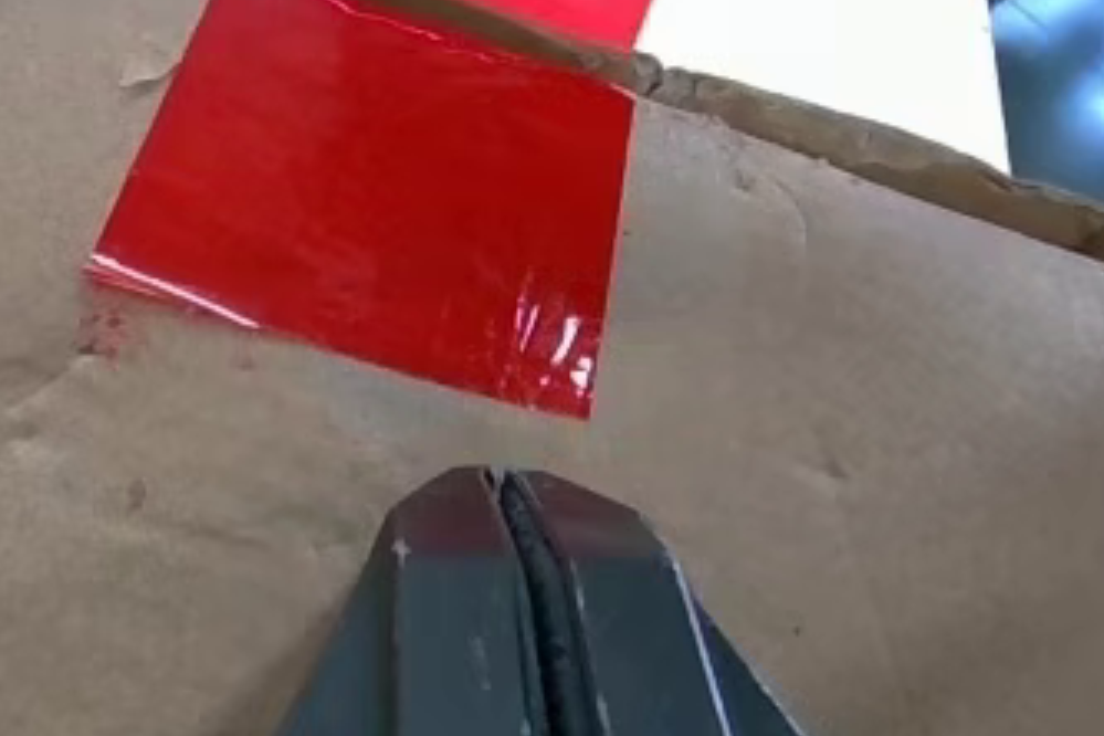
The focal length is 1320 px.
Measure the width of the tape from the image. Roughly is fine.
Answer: 4 centimetres
